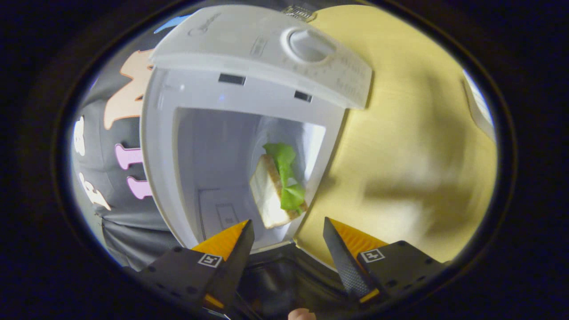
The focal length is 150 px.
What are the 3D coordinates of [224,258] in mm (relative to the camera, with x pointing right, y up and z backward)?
(-42, -75, -70)

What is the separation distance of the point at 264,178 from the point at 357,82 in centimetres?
20.6

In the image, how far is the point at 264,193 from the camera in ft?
0.737

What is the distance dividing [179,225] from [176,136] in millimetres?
130

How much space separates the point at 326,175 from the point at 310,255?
18.6 centimetres

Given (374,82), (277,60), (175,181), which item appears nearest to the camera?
(277,60)

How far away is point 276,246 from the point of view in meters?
0.242

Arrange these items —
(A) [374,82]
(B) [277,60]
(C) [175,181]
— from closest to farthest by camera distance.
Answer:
(B) [277,60], (C) [175,181], (A) [374,82]

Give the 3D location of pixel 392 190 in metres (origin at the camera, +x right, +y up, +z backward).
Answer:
(0.140, -0.040, -0.143)

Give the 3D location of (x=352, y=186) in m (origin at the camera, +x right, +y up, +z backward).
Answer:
(0.101, -0.040, -0.196)

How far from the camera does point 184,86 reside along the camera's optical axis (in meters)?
0.081

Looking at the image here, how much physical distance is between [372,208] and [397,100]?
176mm

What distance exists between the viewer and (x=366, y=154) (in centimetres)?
17.7

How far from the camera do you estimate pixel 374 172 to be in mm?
167

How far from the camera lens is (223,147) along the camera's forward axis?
1.133 feet

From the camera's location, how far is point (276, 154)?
224mm

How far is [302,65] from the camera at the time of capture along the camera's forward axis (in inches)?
3.70

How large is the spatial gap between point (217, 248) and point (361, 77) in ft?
0.830

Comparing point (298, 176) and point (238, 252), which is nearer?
point (238, 252)

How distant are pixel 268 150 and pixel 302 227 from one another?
200 mm

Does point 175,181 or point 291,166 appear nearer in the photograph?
point 175,181

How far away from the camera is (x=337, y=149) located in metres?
0.219

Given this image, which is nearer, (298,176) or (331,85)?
(331,85)
